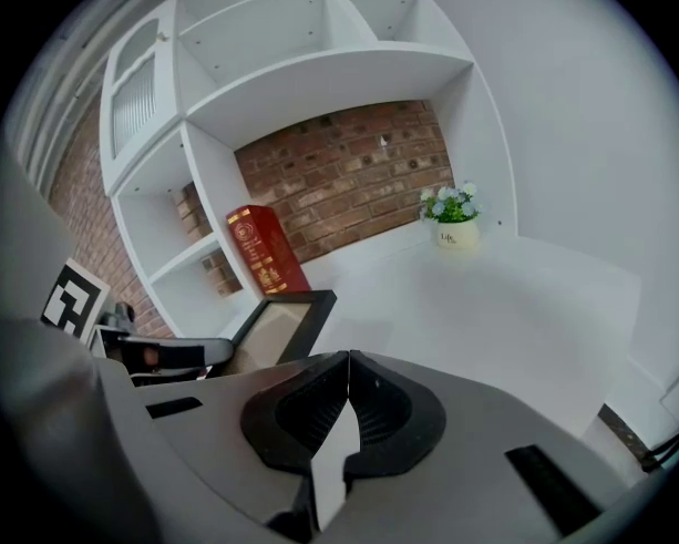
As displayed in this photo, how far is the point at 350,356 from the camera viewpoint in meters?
0.098

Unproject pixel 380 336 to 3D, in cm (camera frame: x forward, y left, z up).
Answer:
(25.3, -6.5, -10.3)

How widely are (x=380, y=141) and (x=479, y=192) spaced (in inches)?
14.76

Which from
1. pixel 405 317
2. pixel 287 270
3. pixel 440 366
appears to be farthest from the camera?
pixel 287 270

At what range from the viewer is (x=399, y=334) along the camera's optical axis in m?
0.243

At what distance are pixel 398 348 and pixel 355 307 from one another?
0.477ft

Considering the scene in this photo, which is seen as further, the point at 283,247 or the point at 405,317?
the point at 283,247

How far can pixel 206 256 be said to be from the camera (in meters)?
0.565

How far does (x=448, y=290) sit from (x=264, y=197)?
0.596 m

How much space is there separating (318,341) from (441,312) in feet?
0.723

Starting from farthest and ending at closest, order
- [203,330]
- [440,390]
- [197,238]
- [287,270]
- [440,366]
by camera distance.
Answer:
1. [197,238]
2. [203,330]
3. [287,270]
4. [440,366]
5. [440,390]

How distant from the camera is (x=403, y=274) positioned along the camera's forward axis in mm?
396

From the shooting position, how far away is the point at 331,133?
0.469 meters

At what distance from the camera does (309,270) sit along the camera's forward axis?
54.7 centimetres

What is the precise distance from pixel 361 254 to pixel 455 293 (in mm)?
323

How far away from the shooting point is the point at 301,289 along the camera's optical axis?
408 millimetres

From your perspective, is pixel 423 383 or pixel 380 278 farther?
pixel 380 278

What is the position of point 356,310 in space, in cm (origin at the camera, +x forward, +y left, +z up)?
(33.8, -3.4, -8.0)

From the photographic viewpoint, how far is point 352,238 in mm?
600

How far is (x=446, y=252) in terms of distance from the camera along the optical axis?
409 mm

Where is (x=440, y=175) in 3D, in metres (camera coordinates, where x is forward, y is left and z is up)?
(0.543, -0.393, 0.384)

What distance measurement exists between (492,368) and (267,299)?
11.29 inches

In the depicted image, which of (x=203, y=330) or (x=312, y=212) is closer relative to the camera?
(x=203, y=330)
